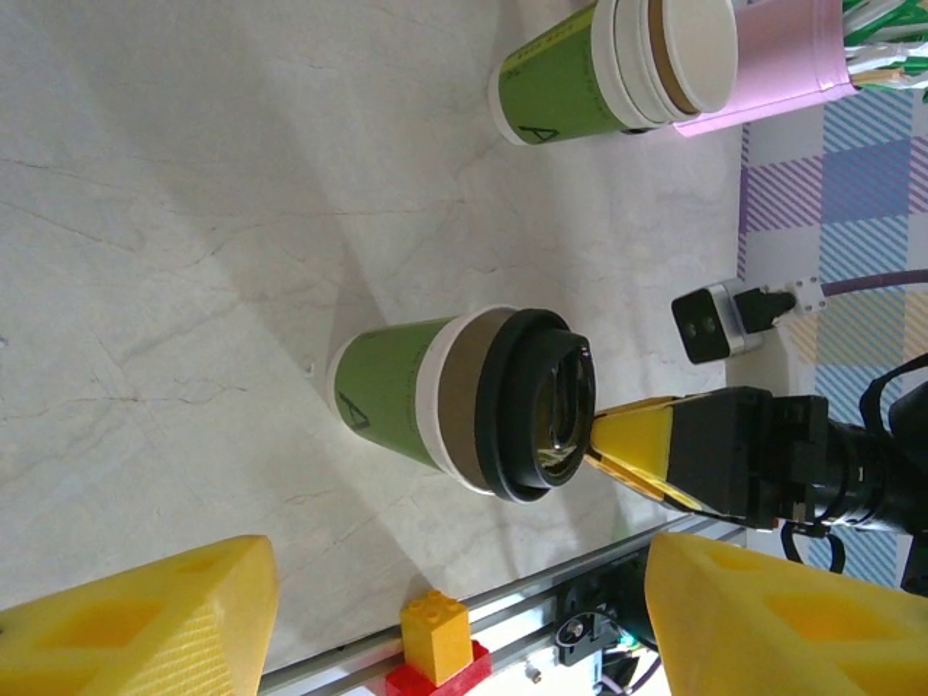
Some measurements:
Q: where's the black lid relative to the fingertips? xyz in cm, axes x forward, y right, z down
A: [13.2, 3.1, -1.9]
Q: Determine the vector, in cm, from the camera's origin to the green cup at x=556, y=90, with components along x forward, y right, z down.
A: [35.6, 6.3, -16.3]
